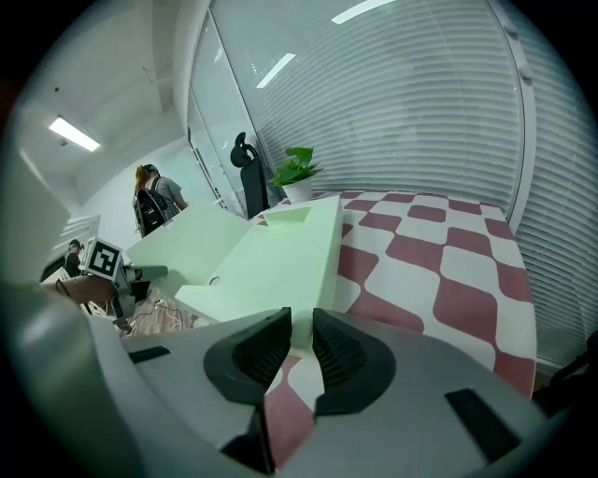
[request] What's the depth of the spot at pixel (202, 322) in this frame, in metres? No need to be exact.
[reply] 0.20 metres
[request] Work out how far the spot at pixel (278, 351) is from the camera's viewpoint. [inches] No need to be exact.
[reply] 3 inches
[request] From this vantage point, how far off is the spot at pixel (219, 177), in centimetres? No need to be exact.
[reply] 190 centimetres
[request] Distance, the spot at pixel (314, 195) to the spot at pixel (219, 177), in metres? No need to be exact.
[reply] 1.99 metres
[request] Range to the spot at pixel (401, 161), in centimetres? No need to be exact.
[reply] 34 centimetres
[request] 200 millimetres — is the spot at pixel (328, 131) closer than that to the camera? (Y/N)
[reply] N
